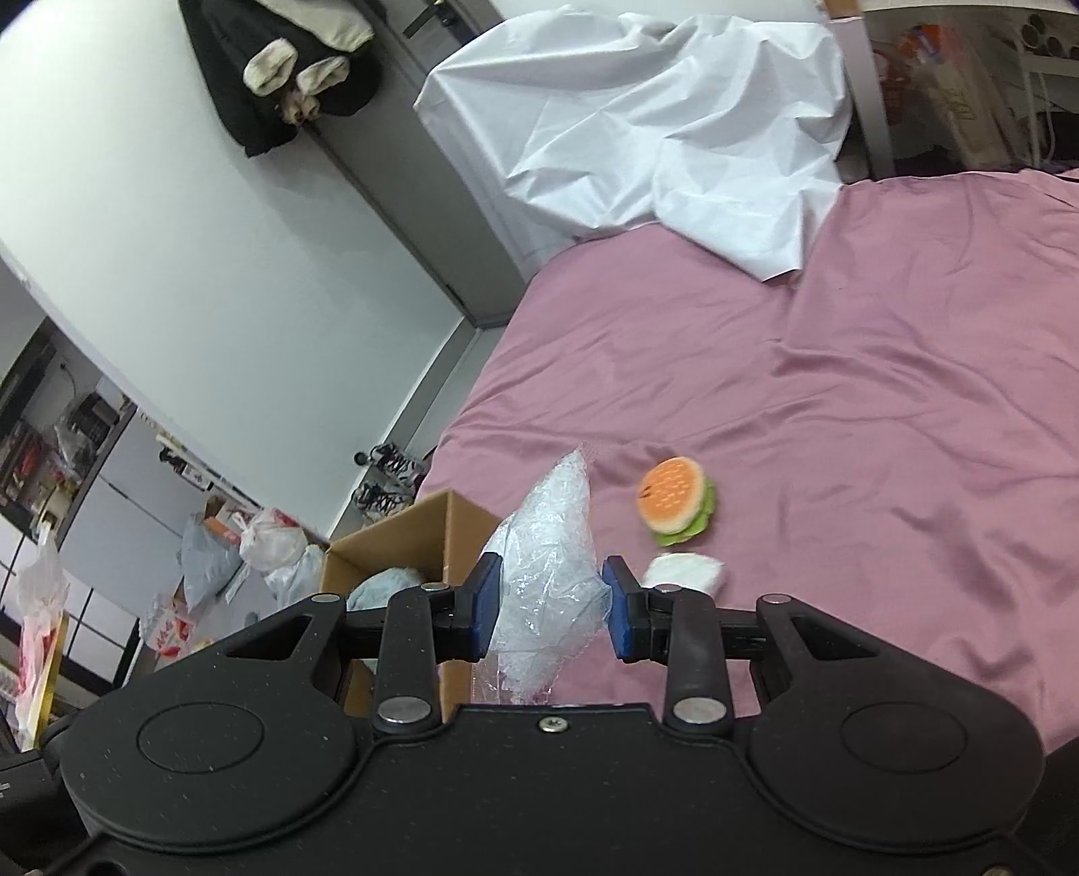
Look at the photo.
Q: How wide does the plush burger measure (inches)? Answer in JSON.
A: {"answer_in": 2.0}
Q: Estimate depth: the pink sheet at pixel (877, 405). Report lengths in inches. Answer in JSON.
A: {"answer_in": 11.5}
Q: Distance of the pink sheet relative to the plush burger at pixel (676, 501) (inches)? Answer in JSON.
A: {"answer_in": 6.2}
